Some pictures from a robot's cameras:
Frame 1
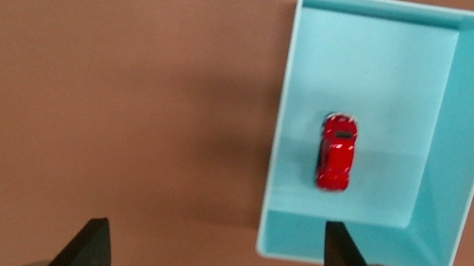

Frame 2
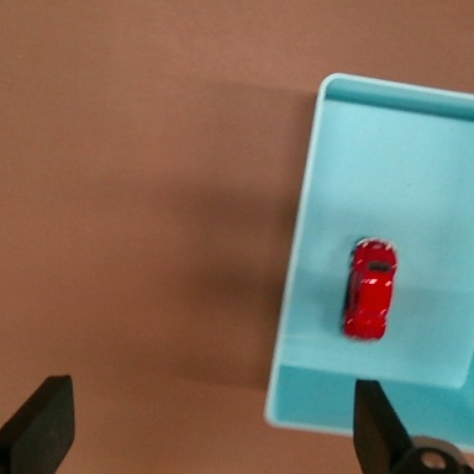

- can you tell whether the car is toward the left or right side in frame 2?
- right
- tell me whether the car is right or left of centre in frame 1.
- right
